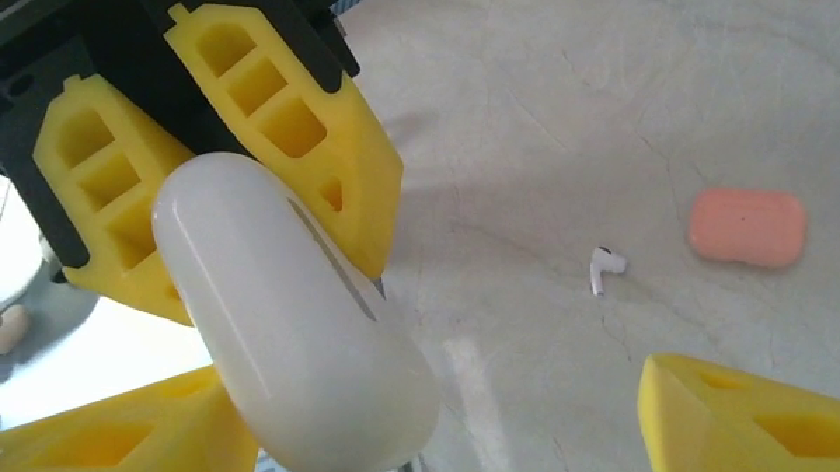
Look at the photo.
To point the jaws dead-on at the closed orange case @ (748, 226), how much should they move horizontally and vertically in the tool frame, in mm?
right by 174 and down by 92

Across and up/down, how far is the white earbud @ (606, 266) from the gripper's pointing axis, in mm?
right by 105 and down by 139

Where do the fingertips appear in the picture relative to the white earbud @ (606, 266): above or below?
below

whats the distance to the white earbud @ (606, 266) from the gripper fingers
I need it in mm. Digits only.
289

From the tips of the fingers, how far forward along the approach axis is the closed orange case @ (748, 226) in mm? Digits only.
204

